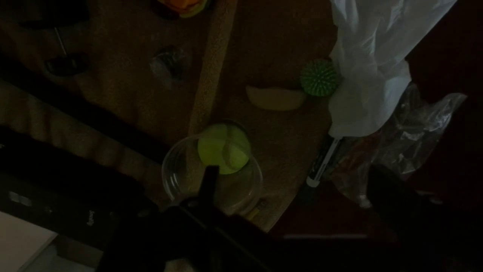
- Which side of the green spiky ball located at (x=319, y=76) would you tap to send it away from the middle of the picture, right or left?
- Left.
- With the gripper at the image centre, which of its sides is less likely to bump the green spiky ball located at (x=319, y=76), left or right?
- Left.
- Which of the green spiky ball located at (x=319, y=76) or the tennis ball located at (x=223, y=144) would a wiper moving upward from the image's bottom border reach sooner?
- The tennis ball.
